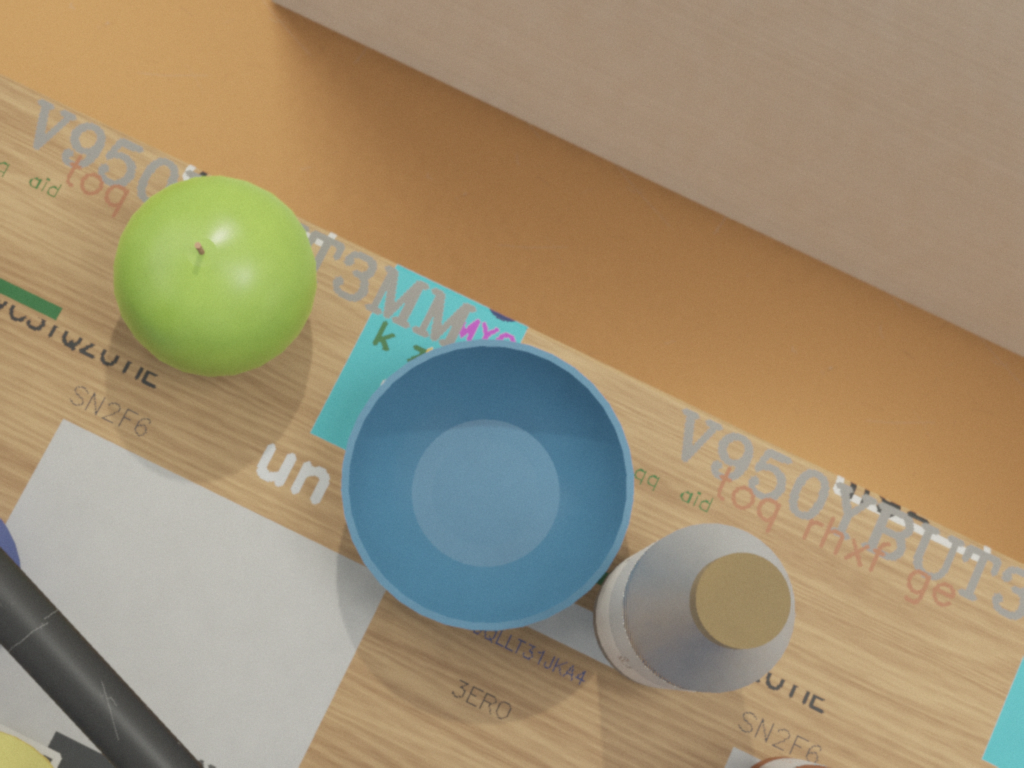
Query: Is the bowl at (x=487, y=484) nearer to the camera than the bottle at (x=696, y=611), or the other way round?
Result: That's the bottle.
Query: the depth at the spot at (x=657, y=659)?
Result: Its depth is about 52.5 centimetres.
Query: Range to the spot at (x=645, y=593)?
Result: Estimated at 52.4 centimetres.
Query: Tell me whether the spot at (x=58, y=455) is closer to the camera than the spot at (x=553, y=76). Return a boolean.
Result: true
Query: Which of the spot at (x=408, y=136) and the spot at (x=545, y=494) is at the front, depth-wise?
Result: The spot at (x=545, y=494) is nearer.
